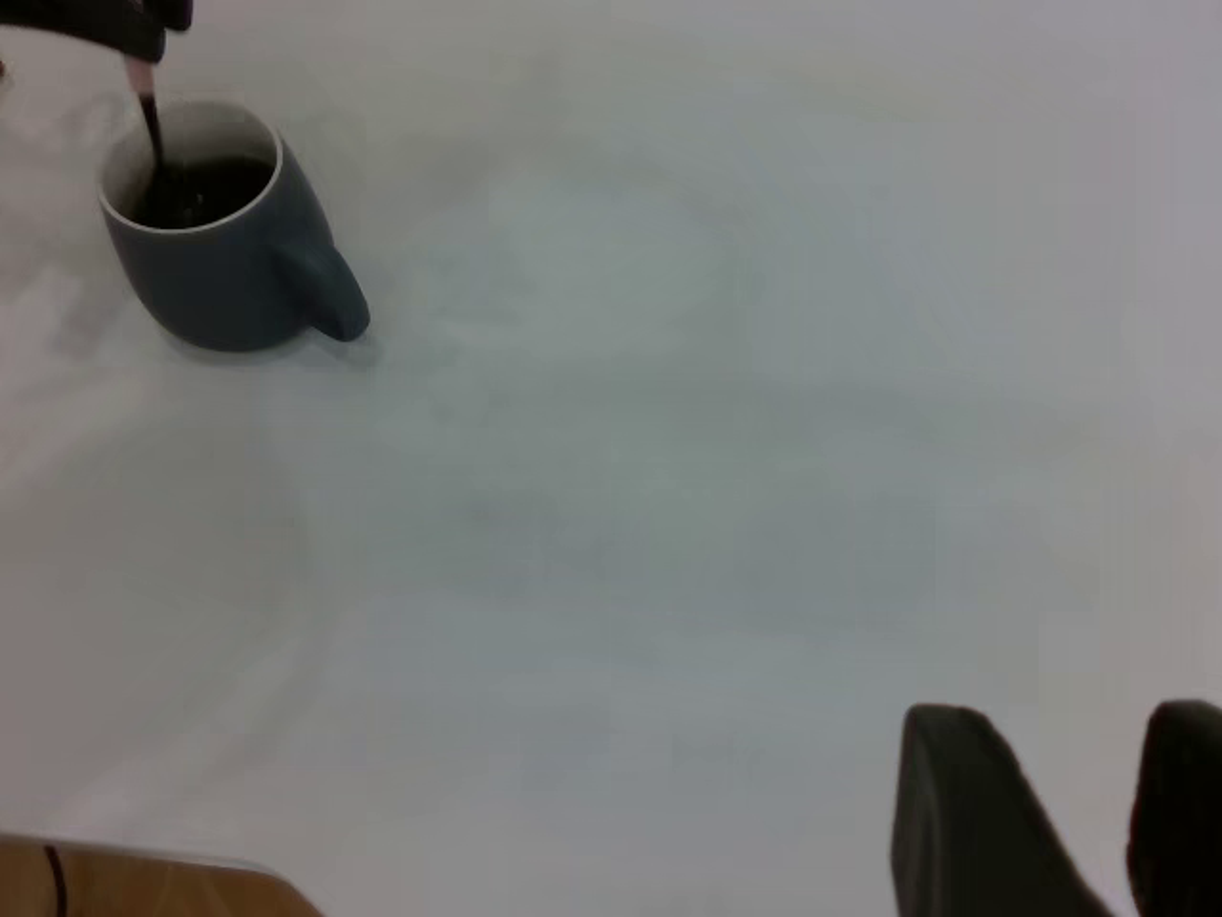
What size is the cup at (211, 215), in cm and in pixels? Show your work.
Actual size ≈ 11.9 cm
Opposite edges: (161, 109), (273, 346)
Size in pixels = √((273 - 161)² + (346 - 109)²) = 262 px
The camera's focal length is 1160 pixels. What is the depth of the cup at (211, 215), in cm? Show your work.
Depth = focal length × actual size / size in pixels = 1160 × 11.9 / 262 = 52.7 cm
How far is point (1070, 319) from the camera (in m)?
0.58
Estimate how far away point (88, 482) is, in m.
0.54
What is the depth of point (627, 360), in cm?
56.7
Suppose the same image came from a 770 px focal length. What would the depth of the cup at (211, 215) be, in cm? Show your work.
Depth = focal length × actual size / size in pixels = 770 × 11.9 / 262 = 35.0 cm
